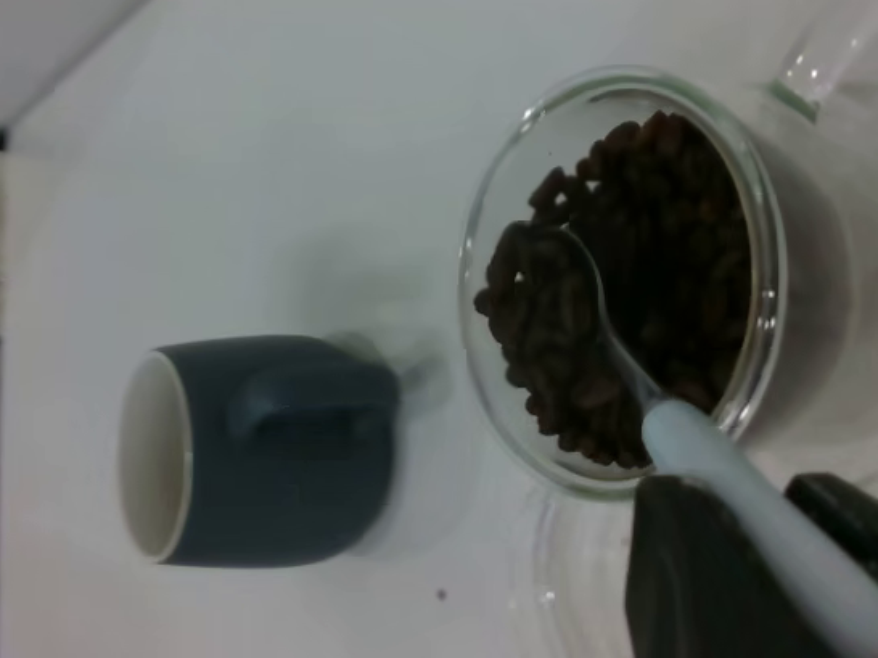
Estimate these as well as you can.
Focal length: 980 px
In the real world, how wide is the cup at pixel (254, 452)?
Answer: 11 cm
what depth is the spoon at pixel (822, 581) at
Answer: 12 cm
